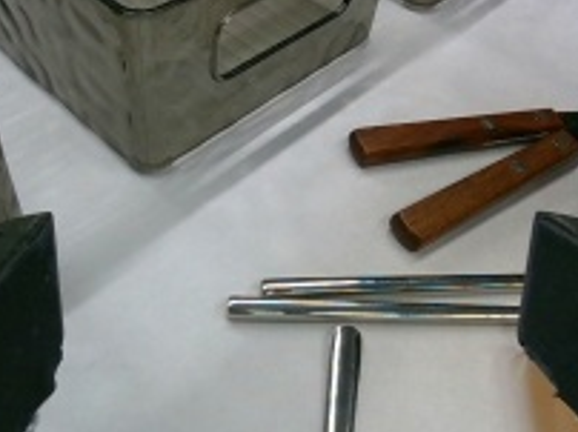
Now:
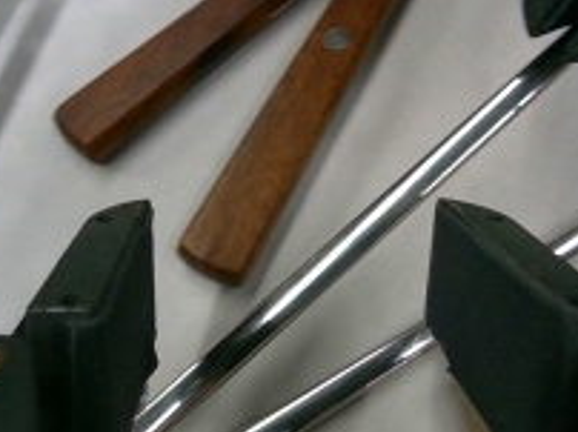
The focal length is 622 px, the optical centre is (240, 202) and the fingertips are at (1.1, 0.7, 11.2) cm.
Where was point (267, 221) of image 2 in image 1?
[446, 224]
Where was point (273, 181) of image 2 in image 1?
[457, 210]
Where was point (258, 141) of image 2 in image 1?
[456, 191]
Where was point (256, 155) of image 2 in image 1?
[452, 196]
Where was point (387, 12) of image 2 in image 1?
[549, 169]
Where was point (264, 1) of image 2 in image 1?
[484, 134]
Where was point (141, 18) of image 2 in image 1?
[410, 112]
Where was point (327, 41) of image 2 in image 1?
[512, 165]
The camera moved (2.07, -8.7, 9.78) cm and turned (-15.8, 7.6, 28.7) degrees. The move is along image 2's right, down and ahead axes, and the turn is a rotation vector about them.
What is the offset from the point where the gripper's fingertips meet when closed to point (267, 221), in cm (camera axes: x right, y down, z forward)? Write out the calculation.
Match in image 1: (446, 224)
Lens distortion: small
Corrected for the turn = (446, 224) rotated by (15.8, -7.6, -28.7) degrees = (311, -26)
Parallax in y = -26 - 221 = -247 px
Pixels from centre = -26 - 202 = -228 px
Depth = (focal length · move down - pixels from centre · move ahead) / parallax = (622 · (-8.7) - (-228) · 9.78) / (-247) = (-5411.4 - (-2229.84)) / (-247) = -3181.56 / (-247) = 12.9 cm
Right of the camera = (x - centre x) · depth / focal length = (267 - 240) · 12.9 / 622 = 0.6 cm
Down from the camera = (y - centre y) · depth / focal length = (221 - 202) · 12.9 / 622 = 0.4 cm
Offset = (right, down, depth) - fingertips = (0.6, 0.4, 12.9) - (1.1, 0.7, 11.2) = (-0.5, -0.3, 1.7) cm
Would closing now pinch that exact spot? no
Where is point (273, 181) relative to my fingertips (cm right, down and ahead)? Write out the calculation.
Match in image 1: (457, 210)
Lens distortion: small
Corrected for the turn = (457, 210) rotated by (15.8, -7.6, -28.7) degrees = (314, -45)
Parallax in y = -45 - 181 = -226 px
Pixels from centre = -45 - 202 = -247 px
Depth = (focal length · move down - pixels from centre · move ahead) / parallax = (622 · (-8.7) - (-247) · 9.78) / (-226) = (-5411.4 - (-2415.66)) / (-226) = -2995.74 / (-226) = 13.3 cm
Right of the camera = (x - centre x) · depth / focal length = (273 - 240) · 13.3 / 622 = 0.7 cm
Down from the camera = (y - centre y) · depth / focal length = (181 - 202) · 13.3 / 622 = -0.4 cm
Offset = (right, down, depth) - fingertips = (0.7, -0.4, 13.3) - (1.1, 0.7, 11.2) = (-0.4, -1.1, 2.1) cm
Would closing now pinch that exact spot? no
